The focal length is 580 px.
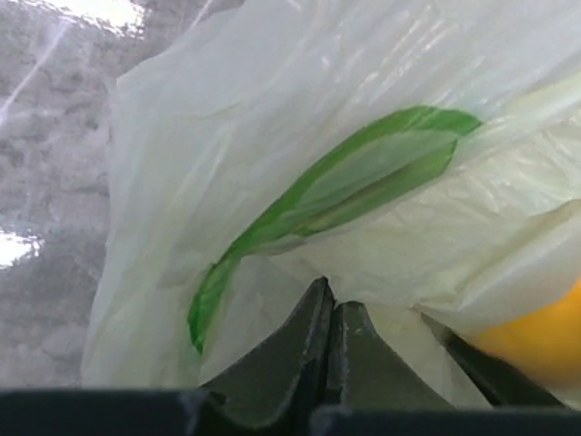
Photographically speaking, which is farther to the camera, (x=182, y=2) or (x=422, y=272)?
(x=182, y=2)

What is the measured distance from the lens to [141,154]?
0.550 feet

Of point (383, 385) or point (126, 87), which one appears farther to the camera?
point (126, 87)

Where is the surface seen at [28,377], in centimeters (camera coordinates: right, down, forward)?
(-8.3, 5.1, 19.5)

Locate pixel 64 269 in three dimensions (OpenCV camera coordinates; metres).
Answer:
(-0.071, 0.016, 0.192)

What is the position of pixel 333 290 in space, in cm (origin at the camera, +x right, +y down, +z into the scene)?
(1.0, 1.7, 13.2)

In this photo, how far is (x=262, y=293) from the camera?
152 millimetres

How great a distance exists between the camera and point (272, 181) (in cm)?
14.0

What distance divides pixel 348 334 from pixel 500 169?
2.14 inches

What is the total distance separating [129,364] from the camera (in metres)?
0.177

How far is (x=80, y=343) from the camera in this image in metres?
0.197

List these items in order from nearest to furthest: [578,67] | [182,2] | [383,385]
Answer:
1. [383,385]
2. [578,67]
3. [182,2]

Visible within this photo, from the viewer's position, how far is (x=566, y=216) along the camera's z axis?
0.130m

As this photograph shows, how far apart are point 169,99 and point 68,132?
1.74 inches

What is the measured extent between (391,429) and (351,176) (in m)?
0.102

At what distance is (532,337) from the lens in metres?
0.152

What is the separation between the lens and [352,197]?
13.4cm

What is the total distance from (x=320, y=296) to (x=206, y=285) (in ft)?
0.131

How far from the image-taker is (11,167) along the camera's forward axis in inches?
7.22

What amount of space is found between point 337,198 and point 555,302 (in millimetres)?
64

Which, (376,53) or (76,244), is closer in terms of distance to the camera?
(376,53)

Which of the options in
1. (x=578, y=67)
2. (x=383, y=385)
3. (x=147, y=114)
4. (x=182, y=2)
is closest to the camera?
(x=383, y=385)

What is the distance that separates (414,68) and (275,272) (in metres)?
0.061
